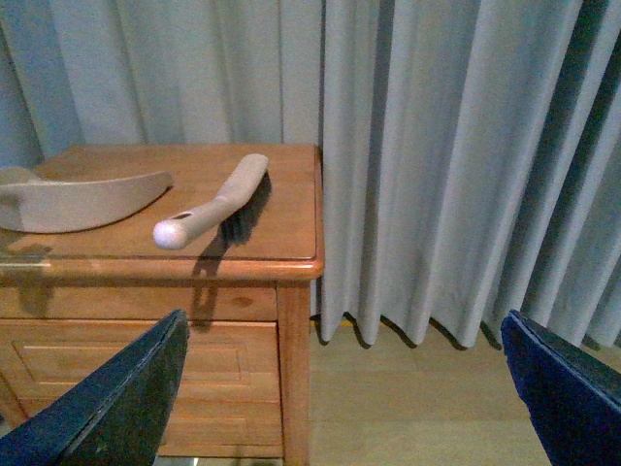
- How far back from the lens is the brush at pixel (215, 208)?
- 37.3 centimeters.
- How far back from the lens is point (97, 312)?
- 45.1 centimeters.
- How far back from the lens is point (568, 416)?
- 7.9 centimeters.
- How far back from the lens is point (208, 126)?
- 72.7 centimeters.
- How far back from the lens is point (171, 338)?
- 9.1 centimeters.
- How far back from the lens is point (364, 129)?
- 72.0 centimeters.
